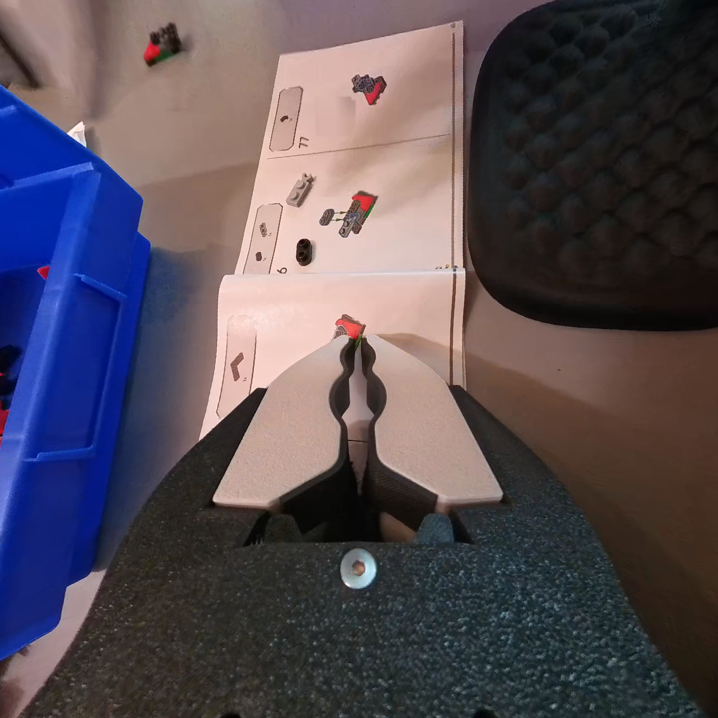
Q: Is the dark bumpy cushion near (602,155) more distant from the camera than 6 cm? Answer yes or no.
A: yes
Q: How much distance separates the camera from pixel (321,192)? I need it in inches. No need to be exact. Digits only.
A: 7
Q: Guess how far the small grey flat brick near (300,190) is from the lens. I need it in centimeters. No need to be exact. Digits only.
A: 18
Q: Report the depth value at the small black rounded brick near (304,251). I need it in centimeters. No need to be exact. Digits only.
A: 17
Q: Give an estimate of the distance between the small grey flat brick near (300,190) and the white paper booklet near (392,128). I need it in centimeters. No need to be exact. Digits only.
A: 7
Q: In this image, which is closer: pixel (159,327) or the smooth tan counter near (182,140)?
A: pixel (159,327)
